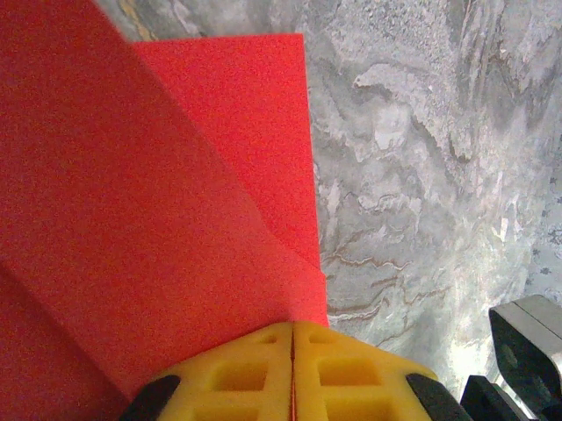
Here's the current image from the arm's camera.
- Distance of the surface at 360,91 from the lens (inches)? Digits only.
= 3.9
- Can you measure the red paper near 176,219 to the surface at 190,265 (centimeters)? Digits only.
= 1.0
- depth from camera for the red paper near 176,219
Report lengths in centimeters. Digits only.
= 6.1
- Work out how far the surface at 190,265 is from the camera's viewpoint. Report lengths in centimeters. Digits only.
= 6.5
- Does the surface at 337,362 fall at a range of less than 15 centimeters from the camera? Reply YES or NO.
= YES
